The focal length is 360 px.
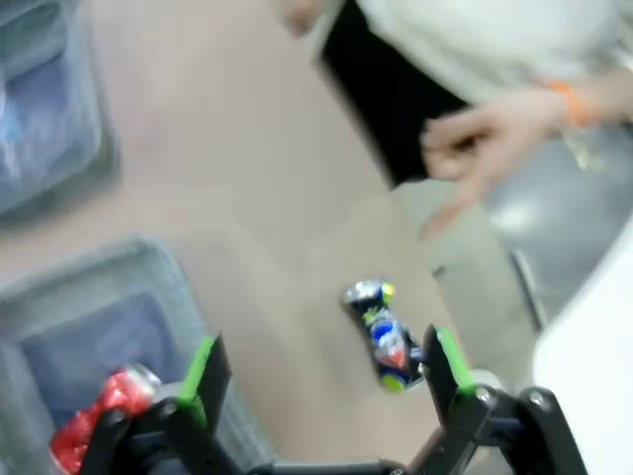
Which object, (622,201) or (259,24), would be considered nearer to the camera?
(259,24)

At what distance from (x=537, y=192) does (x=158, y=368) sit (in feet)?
6.825

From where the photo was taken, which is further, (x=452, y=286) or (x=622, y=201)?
(x=622, y=201)

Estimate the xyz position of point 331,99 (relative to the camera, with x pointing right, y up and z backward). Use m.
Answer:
(0.021, 0.186, -0.435)

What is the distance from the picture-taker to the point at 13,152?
28.7 cm

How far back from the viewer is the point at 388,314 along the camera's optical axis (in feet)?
1.109

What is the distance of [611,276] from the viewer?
55.9 cm

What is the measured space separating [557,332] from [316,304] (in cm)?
41.1

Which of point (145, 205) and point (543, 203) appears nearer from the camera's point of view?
point (145, 205)

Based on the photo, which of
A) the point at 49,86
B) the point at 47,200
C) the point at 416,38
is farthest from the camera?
the point at 416,38

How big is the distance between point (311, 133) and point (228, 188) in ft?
0.397

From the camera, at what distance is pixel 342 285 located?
0.379m

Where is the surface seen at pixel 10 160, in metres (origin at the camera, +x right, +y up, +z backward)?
(-0.321, 0.090, -0.274)

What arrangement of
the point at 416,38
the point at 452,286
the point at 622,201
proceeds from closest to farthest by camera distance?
1. the point at 416,38
2. the point at 452,286
3. the point at 622,201

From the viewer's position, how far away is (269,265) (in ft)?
1.186

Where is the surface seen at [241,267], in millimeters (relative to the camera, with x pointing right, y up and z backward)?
(-73, -21, -352)

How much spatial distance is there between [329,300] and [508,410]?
28.9 centimetres

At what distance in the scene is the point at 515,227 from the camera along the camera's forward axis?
5.467ft

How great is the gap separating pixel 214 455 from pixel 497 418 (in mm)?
76

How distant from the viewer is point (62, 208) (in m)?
0.308

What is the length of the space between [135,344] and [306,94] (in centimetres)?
34.5

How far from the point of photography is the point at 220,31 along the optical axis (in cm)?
41.4

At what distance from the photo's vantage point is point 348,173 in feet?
1.358
